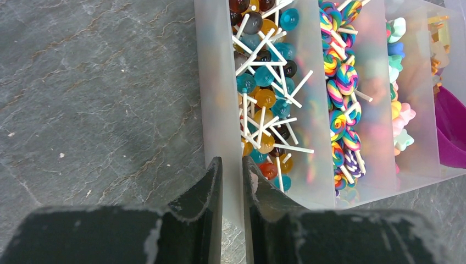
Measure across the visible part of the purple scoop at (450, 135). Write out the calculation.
Actual size ≈ 8.3 cm
Endpoints: (450, 93), (450, 166)
Size in pixels = 166 − 93 = 73 px
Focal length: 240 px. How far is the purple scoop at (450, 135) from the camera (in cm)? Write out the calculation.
Distance = focal length × actual size / size in pixels = 240 × 8.3 / 73 = 27.3 cm
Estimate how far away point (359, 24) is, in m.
0.204
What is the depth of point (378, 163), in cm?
20.3
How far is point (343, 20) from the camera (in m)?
0.195
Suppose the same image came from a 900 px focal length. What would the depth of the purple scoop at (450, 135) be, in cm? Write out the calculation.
Distance = focal length × actual size / size in pixels = 900 × 8.3 / 73 = 102.3 cm
